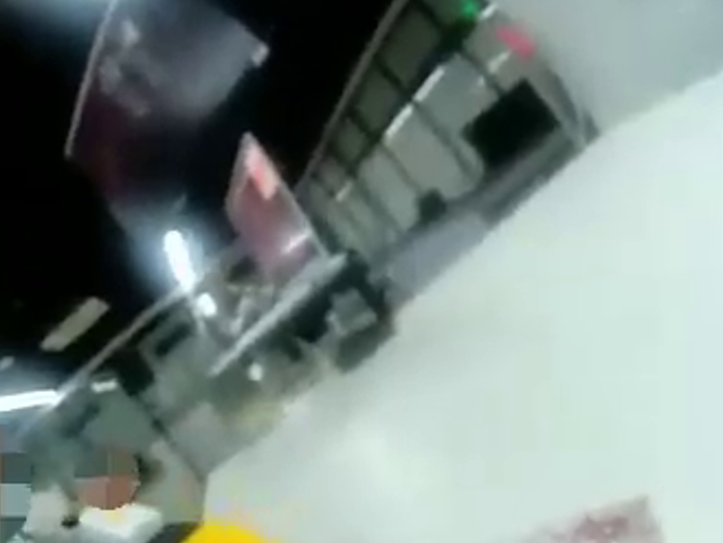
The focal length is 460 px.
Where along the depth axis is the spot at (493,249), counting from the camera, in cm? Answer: Somewhere near 71.5 centimetres.
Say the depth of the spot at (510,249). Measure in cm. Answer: That's 63.0 centimetres.
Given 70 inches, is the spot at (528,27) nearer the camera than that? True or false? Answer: False.
